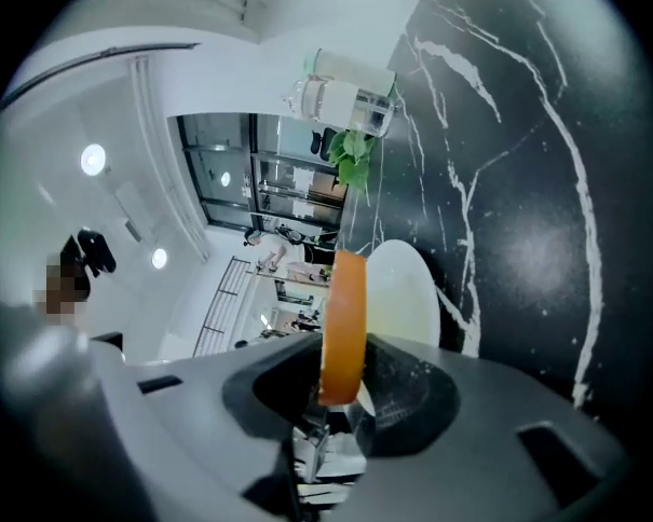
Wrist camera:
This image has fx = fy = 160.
I want to know how far the point at <301, 146> is from the camera. In metres, please. A rough figure will do.
2.8 metres.
Judging by depth only, is the plate seen at <403, 293> nearer to the viewer than the point seen at <342, 326>?
No.
Camera-to-point at <244, 210> range? In metres, please. A rough figure will do.
4.3 metres.
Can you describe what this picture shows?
A sideways wide-angle view from a gripper shows an orange object between its jaws beside a white plate on a dark surface, with a clear container, green leaves and a bright room beyond.
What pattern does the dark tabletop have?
It has white, marble-like veins running across it.
What is the distance between the camera and the point at <318, 230>? In metres, please. A rough figure will do.
4.3 metres.
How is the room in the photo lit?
Brightly, by ceiling lights
